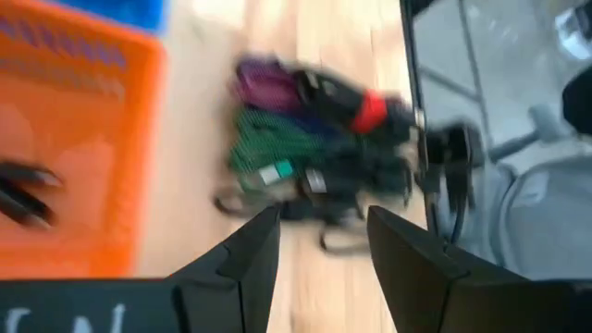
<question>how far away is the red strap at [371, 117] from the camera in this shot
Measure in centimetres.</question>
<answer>That's 22.0 cm.</answer>
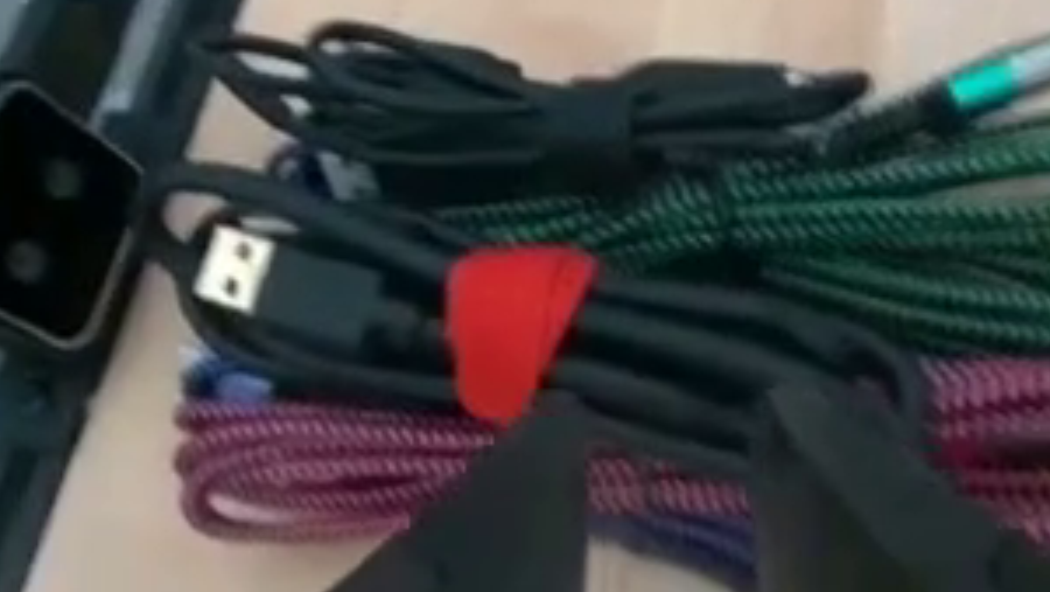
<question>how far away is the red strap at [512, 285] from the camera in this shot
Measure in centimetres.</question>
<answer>That's 16.3 cm.</answer>
